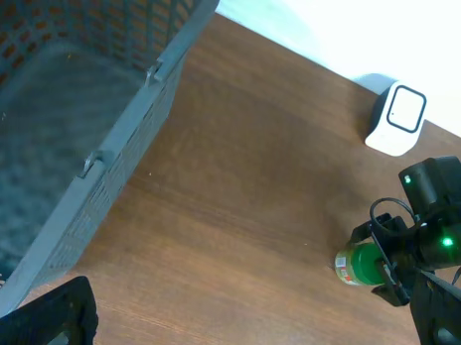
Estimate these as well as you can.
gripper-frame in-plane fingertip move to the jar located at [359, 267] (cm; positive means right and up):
[15.6, -26.1]
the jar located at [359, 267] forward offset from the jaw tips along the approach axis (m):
0.308
